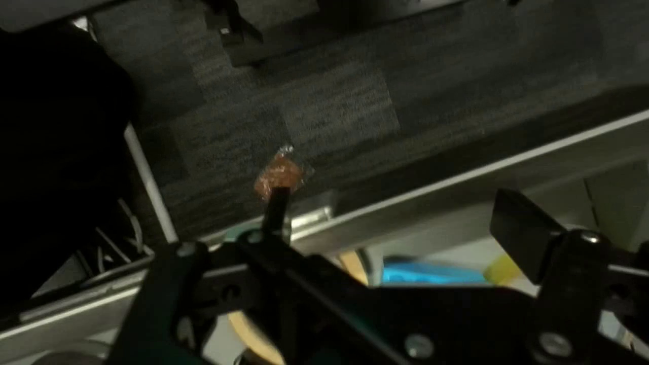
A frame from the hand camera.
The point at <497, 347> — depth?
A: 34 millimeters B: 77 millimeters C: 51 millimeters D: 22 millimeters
B
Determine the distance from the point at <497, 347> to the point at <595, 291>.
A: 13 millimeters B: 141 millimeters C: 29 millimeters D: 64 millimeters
C
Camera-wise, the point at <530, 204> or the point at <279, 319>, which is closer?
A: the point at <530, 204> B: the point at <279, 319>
B
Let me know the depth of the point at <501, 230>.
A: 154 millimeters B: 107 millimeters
A
